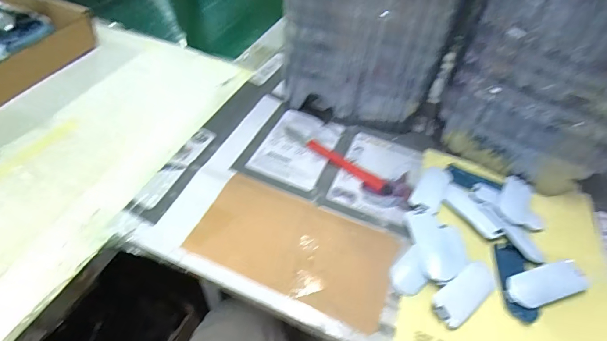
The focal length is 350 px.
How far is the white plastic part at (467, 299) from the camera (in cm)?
33.9
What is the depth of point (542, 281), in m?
0.345
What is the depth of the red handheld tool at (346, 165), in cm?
45.0
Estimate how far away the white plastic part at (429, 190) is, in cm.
42.8
